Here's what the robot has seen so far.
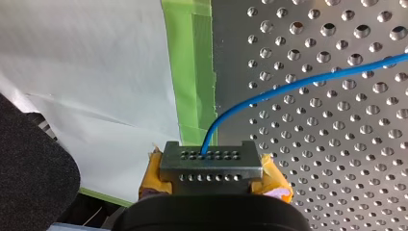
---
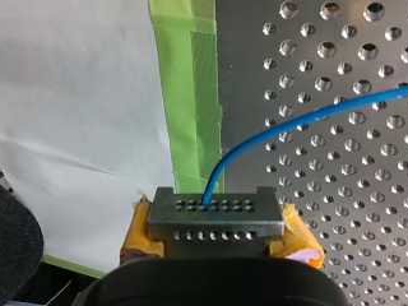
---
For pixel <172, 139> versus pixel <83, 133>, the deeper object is pixel <83, 133>.
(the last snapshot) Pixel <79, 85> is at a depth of 30.3 cm.
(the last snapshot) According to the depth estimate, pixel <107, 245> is 45.5 cm from the camera.
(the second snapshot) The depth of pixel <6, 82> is 34.8 cm.
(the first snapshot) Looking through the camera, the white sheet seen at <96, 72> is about 32.3 cm away.
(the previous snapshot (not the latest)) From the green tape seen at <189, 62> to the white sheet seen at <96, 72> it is 12.9 cm.
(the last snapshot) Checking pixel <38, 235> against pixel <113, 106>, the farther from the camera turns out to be pixel <38, 235>.
